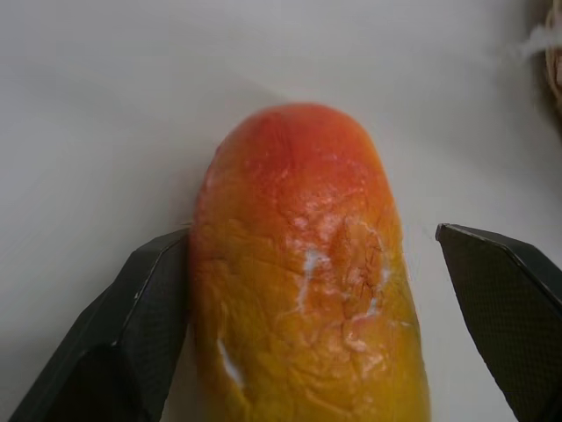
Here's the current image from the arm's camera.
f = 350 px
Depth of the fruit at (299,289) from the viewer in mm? Around 68 millimetres.
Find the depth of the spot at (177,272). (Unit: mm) Around 79 millimetres.
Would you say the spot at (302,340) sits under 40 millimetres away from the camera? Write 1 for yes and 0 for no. 0
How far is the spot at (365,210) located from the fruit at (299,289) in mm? Around 25 millimetres.
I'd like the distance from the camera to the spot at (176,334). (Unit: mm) Around 77 millimetres.
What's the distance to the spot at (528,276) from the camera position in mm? Around 66 millimetres.
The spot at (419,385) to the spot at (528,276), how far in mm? Around 32 millimetres.
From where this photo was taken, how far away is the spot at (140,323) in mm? Around 62 millimetres.
